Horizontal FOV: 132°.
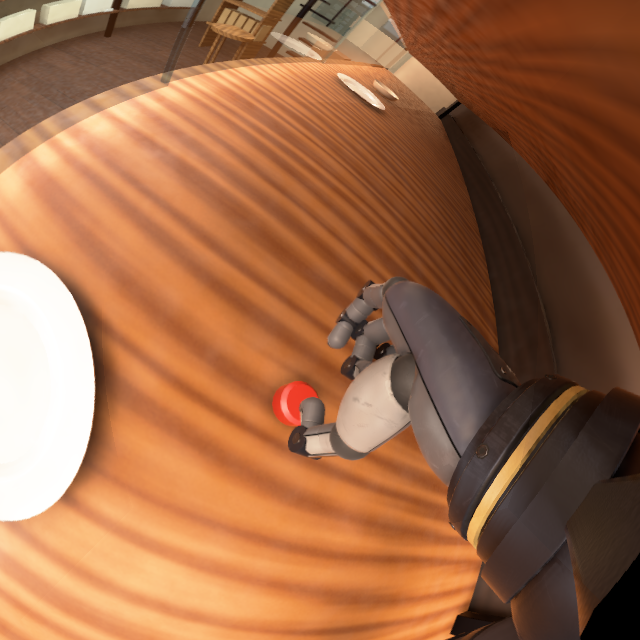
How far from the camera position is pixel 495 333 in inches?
28.07

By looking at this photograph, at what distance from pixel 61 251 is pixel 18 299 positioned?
0.065m

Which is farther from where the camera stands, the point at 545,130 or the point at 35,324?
the point at 545,130

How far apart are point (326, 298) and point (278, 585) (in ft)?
1.107

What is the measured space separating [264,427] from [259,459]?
31mm

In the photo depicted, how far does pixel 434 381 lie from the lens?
80 millimetres

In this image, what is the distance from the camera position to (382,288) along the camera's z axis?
0.146m

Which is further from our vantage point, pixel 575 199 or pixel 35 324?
pixel 575 199

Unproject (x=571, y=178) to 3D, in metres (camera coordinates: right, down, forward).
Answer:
(0.510, -0.287, 0.344)

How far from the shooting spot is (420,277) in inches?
20.61

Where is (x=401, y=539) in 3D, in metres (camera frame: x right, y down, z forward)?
(0.110, 0.295, 0.281)

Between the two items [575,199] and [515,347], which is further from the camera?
[515,347]

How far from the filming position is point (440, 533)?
0.323 metres

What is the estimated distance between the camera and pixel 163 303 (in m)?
0.229

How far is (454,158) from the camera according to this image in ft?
5.290

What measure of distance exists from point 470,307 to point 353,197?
411 millimetres

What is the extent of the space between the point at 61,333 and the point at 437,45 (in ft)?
3.759

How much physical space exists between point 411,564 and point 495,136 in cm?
241.4

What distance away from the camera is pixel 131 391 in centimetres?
18.7

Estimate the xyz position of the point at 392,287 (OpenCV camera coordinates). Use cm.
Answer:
(3.5, -1.6, 13.1)

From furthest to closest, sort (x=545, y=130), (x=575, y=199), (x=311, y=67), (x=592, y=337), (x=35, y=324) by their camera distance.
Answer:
(x=311, y=67) > (x=592, y=337) > (x=575, y=199) > (x=545, y=130) > (x=35, y=324)

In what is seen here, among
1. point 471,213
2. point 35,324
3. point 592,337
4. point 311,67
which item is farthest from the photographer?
point 471,213

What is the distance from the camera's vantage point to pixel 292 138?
45.1cm
